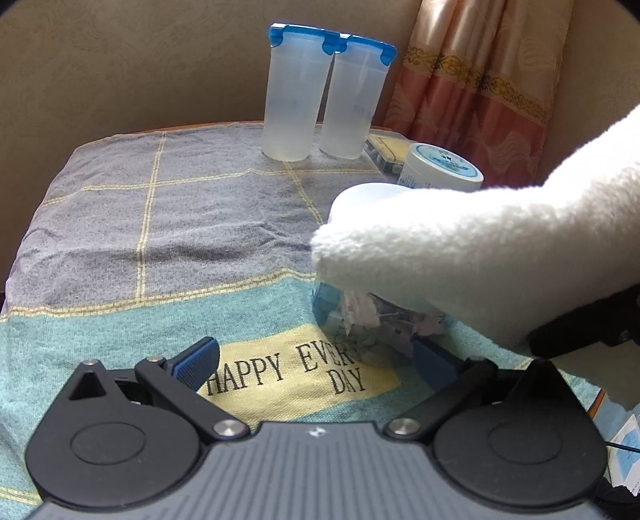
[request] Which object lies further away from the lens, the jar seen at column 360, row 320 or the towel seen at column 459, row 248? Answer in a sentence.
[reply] The jar is further.
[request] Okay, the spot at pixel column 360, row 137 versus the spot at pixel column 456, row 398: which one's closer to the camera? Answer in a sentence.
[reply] That's the spot at pixel column 456, row 398.
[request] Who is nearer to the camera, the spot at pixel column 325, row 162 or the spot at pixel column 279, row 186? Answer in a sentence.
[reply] Pretty sure it's the spot at pixel column 279, row 186.
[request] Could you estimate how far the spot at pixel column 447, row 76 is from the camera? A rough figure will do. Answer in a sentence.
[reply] It's about 55 cm away.
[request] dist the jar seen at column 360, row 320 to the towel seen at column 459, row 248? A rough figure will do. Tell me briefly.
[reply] Roughly 9 cm.
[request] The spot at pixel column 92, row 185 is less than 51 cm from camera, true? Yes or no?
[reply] Yes
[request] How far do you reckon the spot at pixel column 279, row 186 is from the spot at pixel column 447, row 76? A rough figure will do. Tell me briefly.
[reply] About 57 cm apart.
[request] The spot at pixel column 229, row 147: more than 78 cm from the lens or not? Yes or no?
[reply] No
